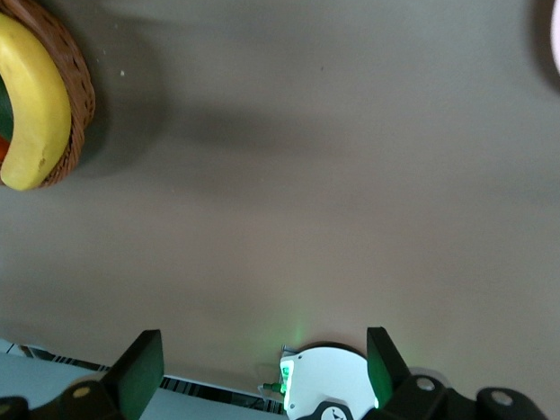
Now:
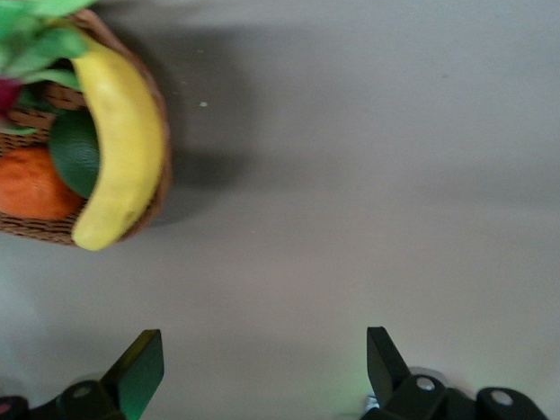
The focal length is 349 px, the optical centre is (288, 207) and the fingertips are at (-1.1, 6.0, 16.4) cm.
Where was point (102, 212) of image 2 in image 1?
[19, 158]
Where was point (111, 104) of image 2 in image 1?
[11, 67]
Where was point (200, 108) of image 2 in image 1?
[120, 75]
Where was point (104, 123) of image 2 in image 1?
[9, 82]
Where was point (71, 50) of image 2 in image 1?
out of view
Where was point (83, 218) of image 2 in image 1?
[5, 162]
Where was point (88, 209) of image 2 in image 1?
[9, 154]
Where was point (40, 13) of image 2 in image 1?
out of view
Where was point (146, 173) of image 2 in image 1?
[52, 127]
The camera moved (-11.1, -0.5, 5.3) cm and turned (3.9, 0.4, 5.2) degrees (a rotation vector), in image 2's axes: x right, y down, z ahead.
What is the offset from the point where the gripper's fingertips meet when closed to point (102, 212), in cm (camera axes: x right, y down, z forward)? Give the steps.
In image 1: (19, 158)
Lens distortion: small
Without the rotation = (19, 158) rotated by (-3.9, -0.4, -5.2) degrees = (14, 206)
Parallax in x = 14 - 102 = -88 px
Pixels from centre = 14 - 288 = -274 px
Depth = (focal length · move right - pixels from centre · move ahead) / parallax = (349 · (-11.1) - (-274) · 5.3) / (-88) = (-3873.9 - (-1452.2)) / (-88) = -2421.7 / (-88) = 27.5 cm
Right of the camera = (x - centre x) · depth / focal length = (102 - 288) · 27.5 / 349 = -14.7 cm
Down from the camera = (y - centre y) · depth / focal length = (212 - 207) · 27.5 / 349 = 0.4 cm
From the fingertips = (right, down, depth) - fingertips = (-14.7, 0.4, 27.5) - (-1.1, 6.0, 16.4) = (-13.6, -5.6, 11.1) cm
If I closed now, would that point be between the fingertips? no
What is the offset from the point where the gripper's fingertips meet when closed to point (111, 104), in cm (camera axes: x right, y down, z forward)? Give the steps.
In image 1: (11, 67)
Lens distortion: small
Without the rotation = (11, 67) rotated by (-3.9, -0.4, -5.2) degrees = (3, 118)
Parallax in x = 3 - 111 = -108 px
Pixels from centre = 3 - 288 = -285 px
Depth = (focal length · move right - pixels from centre · move ahead) / parallax = (349 · (-11.1) - (-285) · 5.3) / (-108) = (-3873.9 - (-1510.5)) / (-108) = -2363.4 / (-108) = 21.9 cm
Right of the camera = (x - centre x) · depth / focal length = (111 - 288) · 21.9 / 349 = -11.1 cm
Down from the camera = (y - centre y) · depth / focal length = (104 - 207) · 21.9 / 349 = -6.5 cm
From the fingertips = (right, down, depth) - fingertips = (-11.1, -6.5, 21.9) - (-1.1, 6.0, 16.4) = (-10.0, -12.5, 5.5) cm
If I closed now, would that point be between the fingertips? no
